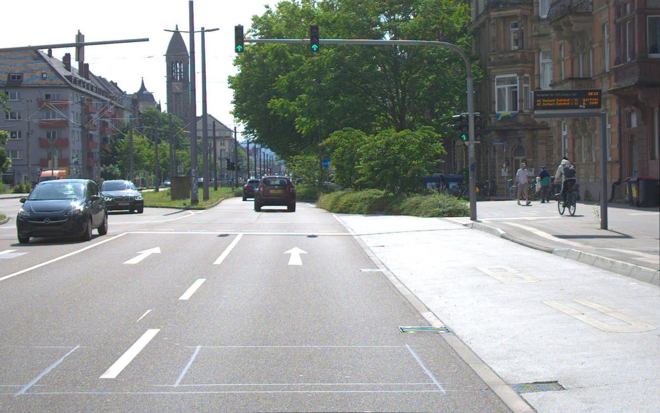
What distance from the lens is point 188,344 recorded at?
10975 mm

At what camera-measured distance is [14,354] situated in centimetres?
1036

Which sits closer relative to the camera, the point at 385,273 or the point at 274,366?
the point at 274,366

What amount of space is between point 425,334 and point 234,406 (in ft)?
13.5

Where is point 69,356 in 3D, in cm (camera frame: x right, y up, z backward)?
(-223, -132, -1020)

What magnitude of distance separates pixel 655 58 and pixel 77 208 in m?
21.6

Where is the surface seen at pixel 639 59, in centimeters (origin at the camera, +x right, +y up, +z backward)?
(1113, 507, -4202)

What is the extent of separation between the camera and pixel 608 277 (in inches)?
655

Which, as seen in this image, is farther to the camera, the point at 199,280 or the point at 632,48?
the point at 632,48

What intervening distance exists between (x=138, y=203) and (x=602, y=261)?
3557 cm

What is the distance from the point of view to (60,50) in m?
35.4

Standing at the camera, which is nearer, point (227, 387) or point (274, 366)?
point (227, 387)

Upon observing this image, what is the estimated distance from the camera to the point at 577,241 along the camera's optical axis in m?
23.8

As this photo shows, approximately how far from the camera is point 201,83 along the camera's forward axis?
56.8 metres

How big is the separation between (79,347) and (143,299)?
431cm

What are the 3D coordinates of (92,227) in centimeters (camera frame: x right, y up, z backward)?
(-558, -59, -2797)

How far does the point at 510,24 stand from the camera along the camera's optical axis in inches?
2933

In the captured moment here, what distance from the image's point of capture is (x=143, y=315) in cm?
1321

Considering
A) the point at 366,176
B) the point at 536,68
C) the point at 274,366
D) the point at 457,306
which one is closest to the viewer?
the point at 274,366

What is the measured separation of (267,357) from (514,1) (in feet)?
218

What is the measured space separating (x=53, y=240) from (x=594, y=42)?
31574 mm

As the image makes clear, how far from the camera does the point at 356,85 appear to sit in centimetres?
7991

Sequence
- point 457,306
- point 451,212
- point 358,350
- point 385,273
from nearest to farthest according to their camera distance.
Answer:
point 358,350 → point 457,306 → point 385,273 → point 451,212
